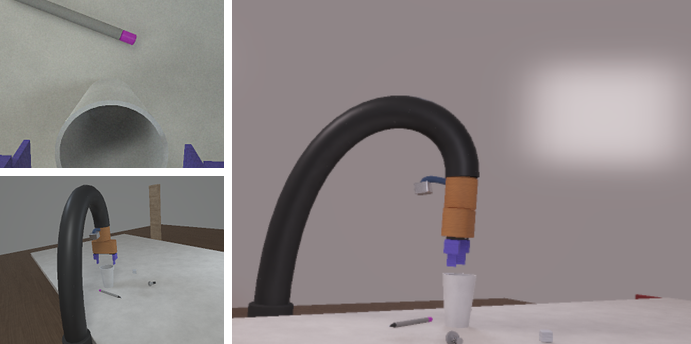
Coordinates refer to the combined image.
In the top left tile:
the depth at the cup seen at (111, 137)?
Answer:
25.4 centimetres
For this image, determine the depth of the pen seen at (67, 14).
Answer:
24.3 centimetres
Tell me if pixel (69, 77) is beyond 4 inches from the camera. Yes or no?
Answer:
Yes
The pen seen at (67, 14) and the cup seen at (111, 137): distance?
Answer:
11.6 centimetres
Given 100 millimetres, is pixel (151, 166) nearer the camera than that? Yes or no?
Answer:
No
